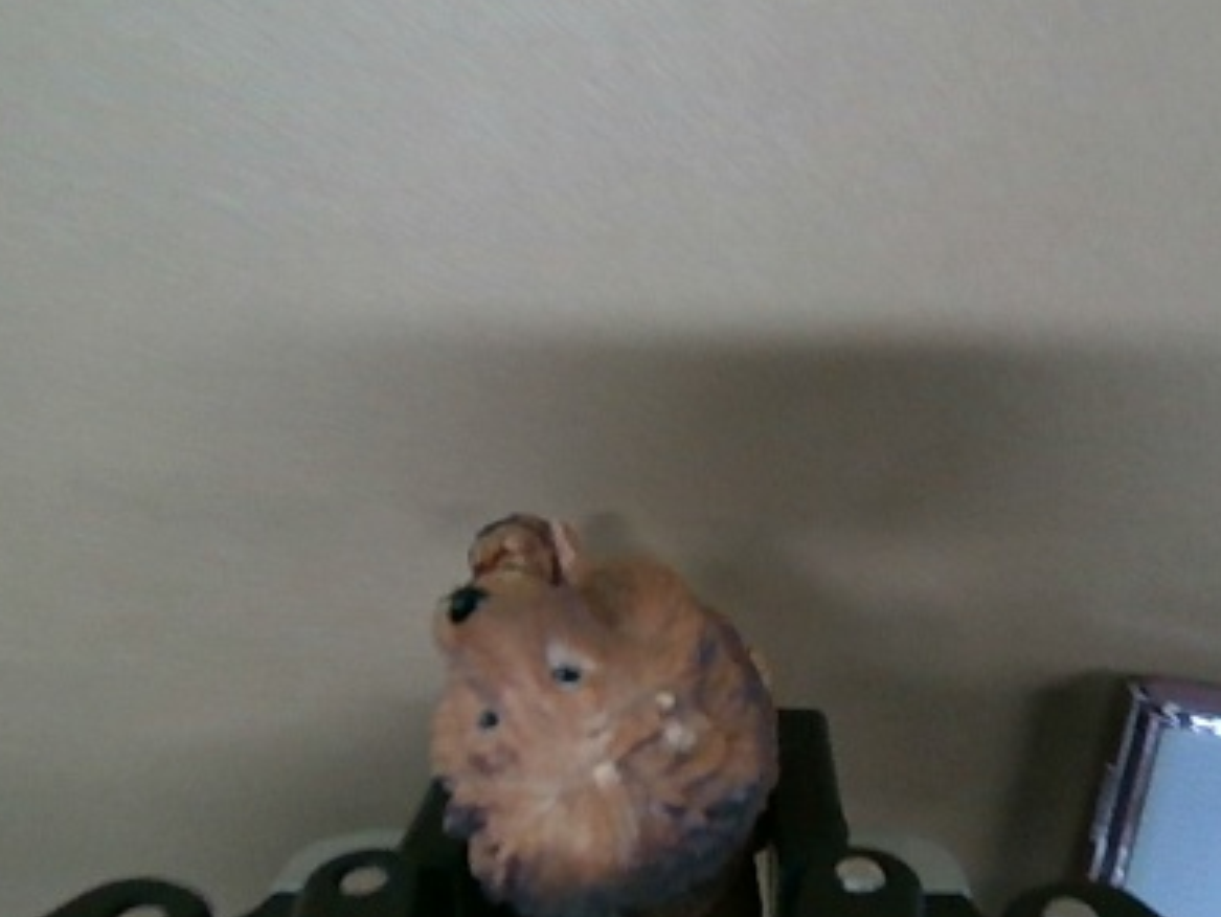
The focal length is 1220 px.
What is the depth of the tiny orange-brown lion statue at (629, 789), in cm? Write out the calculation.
True span ≈ 3.2 cm
Endpoints: (447, 789), (770, 789)
Span in the image = 770 − 447 = 323 px
Distance from the camera = focal length × true span ÷ span in the image = 1220 × 3.2 ÷ 323 = 12.1 cm
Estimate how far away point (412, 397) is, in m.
0.189
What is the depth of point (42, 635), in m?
0.193
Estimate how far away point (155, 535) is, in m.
0.191
